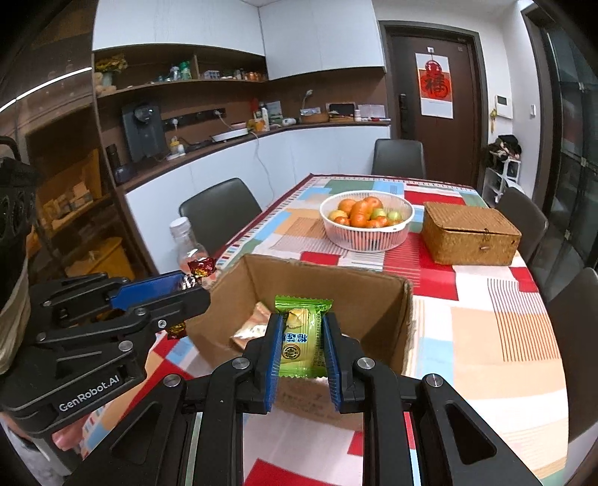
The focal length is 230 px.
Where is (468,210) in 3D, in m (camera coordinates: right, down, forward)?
(0.438, -0.124, 0.482)

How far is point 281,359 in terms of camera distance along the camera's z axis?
4.06 inches

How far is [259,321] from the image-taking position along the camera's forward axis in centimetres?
33.9

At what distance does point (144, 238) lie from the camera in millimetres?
845

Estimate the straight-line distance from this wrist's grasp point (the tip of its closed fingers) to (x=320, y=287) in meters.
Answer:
0.17

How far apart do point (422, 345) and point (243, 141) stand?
148.1 cm

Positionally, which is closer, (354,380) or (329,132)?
(354,380)

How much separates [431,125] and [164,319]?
8.071 feet

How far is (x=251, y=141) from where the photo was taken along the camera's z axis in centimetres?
141.5

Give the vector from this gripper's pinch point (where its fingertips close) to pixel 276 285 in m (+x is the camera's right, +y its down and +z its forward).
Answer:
(-0.039, 0.005, 0.205)

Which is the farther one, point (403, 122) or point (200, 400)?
point (403, 122)

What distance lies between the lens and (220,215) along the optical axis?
910 mm

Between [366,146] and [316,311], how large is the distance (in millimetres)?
1916

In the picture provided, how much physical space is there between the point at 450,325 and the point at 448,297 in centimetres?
7.1

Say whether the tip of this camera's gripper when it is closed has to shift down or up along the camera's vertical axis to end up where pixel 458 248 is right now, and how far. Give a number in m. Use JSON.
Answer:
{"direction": "up", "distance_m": 0.057}

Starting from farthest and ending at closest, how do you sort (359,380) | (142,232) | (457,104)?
1. (457,104)
2. (142,232)
3. (359,380)

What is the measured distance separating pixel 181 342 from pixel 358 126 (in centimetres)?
188.0

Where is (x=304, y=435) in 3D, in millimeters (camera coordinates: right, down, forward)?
(2, 231, 235)

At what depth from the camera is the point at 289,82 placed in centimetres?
178.6

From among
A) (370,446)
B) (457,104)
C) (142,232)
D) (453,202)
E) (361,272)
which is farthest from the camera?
(457,104)

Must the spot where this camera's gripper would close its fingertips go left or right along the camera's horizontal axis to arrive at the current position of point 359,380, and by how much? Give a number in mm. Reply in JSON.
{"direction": "right", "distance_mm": 19}

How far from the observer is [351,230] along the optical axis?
0.51 metres

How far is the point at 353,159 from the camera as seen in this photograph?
5.915ft

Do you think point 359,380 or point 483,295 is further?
point 483,295

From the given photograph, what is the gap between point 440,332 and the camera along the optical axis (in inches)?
12.91

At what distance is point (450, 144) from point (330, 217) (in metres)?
2.04

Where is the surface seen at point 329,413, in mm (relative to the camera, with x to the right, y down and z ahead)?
(28, 164, 201)
